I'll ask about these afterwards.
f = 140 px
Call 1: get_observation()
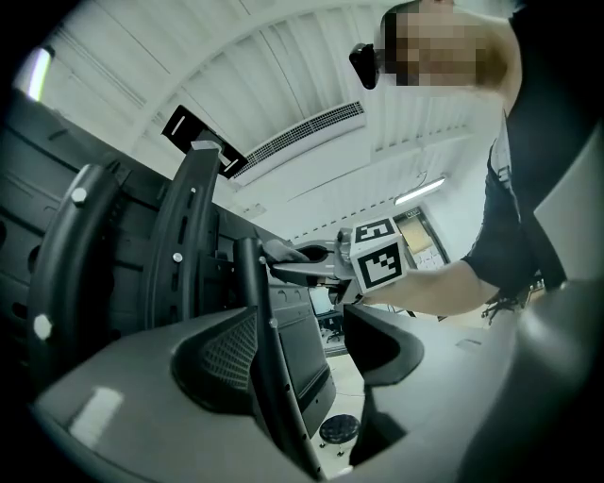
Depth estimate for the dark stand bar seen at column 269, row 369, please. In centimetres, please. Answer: It's 14.1cm away.
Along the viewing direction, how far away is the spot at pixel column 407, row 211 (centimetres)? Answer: Maybe 315.7cm.
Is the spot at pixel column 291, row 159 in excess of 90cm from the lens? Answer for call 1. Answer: yes
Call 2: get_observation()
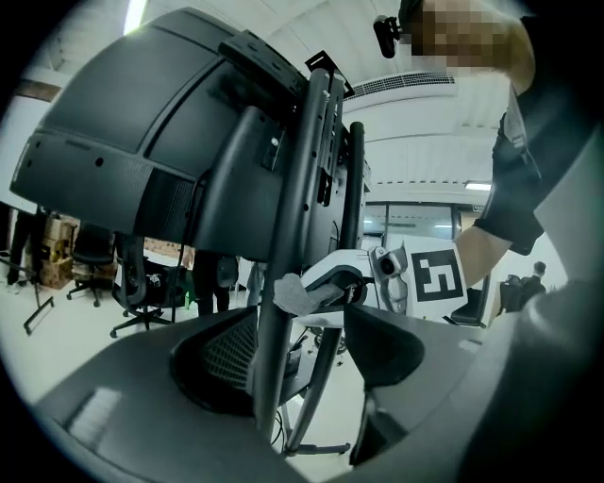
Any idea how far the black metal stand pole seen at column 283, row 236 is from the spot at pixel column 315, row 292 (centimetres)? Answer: 8.1cm or so.
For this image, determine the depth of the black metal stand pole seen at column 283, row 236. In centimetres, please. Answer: Roughly 18.8cm from the viewpoint.
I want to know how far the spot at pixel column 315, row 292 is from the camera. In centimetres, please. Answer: Depth: 14.8cm.
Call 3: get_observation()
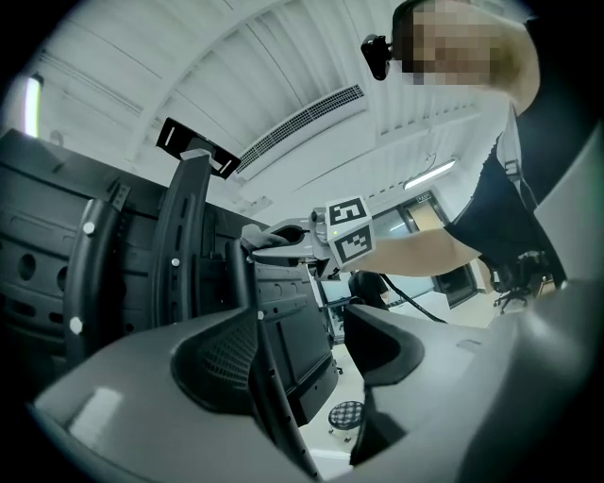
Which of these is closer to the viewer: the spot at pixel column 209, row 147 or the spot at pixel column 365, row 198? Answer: Looks like the spot at pixel column 209, row 147.
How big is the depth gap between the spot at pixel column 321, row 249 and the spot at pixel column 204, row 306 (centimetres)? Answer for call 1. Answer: by 9.4cm
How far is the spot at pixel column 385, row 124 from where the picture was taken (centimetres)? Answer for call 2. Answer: It's about 126.8cm away.
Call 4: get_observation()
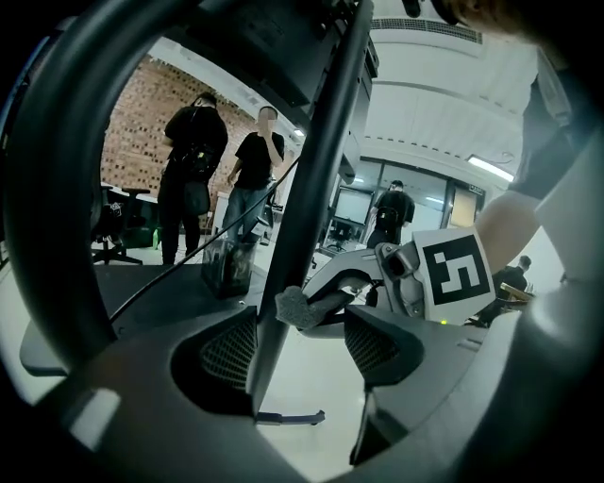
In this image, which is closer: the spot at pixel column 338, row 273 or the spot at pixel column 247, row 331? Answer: The spot at pixel column 247, row 331 is nearer.
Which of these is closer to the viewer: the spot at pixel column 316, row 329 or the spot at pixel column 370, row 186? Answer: The spot at pixel column 316, row 329, I think.
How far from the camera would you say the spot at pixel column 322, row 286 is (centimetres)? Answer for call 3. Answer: Close to 367.8cm.
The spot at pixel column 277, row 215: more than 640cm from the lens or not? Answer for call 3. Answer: no
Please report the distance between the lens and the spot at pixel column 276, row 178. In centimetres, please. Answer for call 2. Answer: 28.3cm from the camera.
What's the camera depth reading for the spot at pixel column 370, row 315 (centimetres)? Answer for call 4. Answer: Roughly 6.4cm.
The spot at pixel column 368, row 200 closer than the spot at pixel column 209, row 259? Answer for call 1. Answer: no
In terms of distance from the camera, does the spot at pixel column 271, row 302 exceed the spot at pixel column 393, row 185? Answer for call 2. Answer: no
